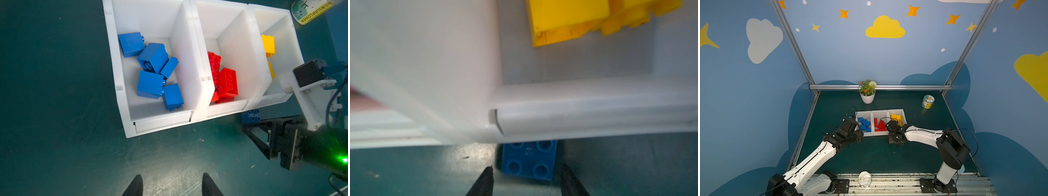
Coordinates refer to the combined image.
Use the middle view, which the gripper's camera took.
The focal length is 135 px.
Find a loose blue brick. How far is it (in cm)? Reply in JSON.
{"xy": [528, 162], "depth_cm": 8.7}
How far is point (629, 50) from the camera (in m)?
0.09
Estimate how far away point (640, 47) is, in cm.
8.9
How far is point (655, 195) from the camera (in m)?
0.10
